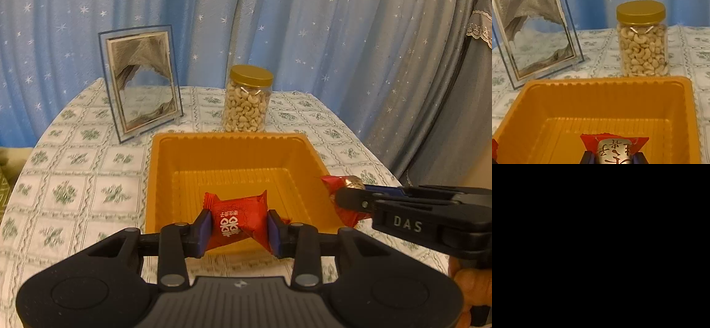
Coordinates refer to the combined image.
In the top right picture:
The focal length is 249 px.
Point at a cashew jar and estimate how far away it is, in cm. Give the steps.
Location: (642, 41)
Opposite edges: (618, 39), (666, 37)
Size in pixels = √((666 - 618)² + (39 - 37)²) = 48 px
Real size ≈ 9.0 cm
Distance = focal length × real size / size in pixels = 249 × 9.0 / 48 = 46.7 cm
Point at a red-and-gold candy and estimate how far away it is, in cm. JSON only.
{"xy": [616, 161], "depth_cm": 13.1}
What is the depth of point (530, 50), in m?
0.498
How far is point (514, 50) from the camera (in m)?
0.481
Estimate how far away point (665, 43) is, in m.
0.458
